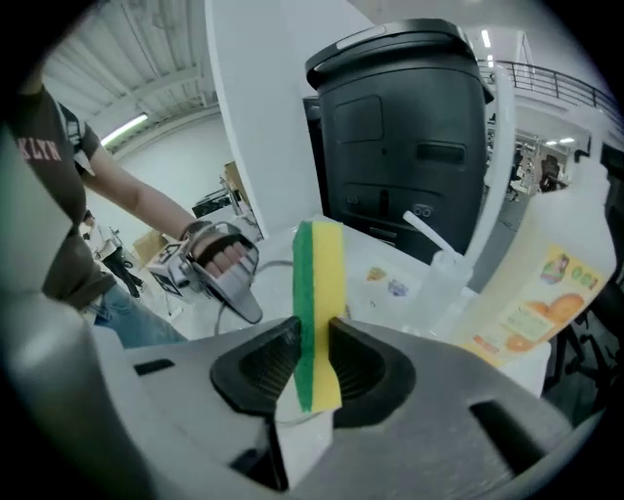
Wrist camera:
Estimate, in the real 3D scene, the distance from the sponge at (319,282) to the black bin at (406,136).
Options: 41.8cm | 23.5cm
41.8cm
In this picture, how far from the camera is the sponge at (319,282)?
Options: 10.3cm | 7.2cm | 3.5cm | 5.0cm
10.3cm
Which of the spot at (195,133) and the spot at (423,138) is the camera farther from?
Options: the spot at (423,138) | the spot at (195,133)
the spot at (195,133)
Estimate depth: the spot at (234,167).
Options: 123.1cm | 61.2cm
123.1cm
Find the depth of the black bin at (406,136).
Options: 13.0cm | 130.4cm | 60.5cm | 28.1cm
28.1cm
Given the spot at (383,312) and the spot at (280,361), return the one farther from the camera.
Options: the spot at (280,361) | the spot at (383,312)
the spot at (383,312)
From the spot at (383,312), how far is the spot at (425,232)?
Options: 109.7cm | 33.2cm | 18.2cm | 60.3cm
18.2cm
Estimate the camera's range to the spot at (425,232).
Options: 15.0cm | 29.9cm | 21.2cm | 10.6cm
15.0cm
